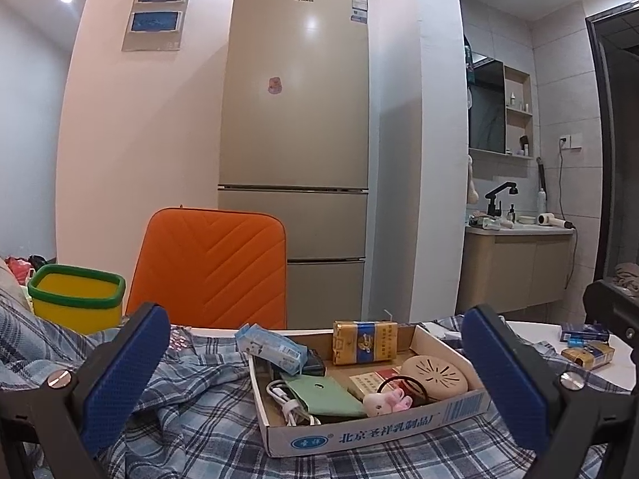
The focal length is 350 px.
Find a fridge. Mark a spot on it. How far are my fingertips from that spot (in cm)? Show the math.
Where the fingertips would meet: at (312, 295), depth: about 13.1 cm
Fridge: at (293, 122), depth: about 114.8 cm
Forward = object depth - fingertip depth = 114.8 - 13.1 = 101.7 cm
Right of the fingertips: about -6.5 cm
Down from the fingertips: about -31.3 cm
Straight-line distance = sqrt(forward^2 + right^2 + down^2) = sqrt(101.7^2 + (-6.5)^2 + (-31.3)^2) = 106.6 cm
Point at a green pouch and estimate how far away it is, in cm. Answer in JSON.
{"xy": [322, 396], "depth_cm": 30.8}
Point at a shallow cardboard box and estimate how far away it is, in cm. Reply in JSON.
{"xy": [284, 440], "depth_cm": 23.6}
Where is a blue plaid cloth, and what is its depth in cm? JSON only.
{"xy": [190, 465], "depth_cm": 21.4}
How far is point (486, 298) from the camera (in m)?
1.424
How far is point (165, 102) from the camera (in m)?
1.526
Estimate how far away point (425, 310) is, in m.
1.372
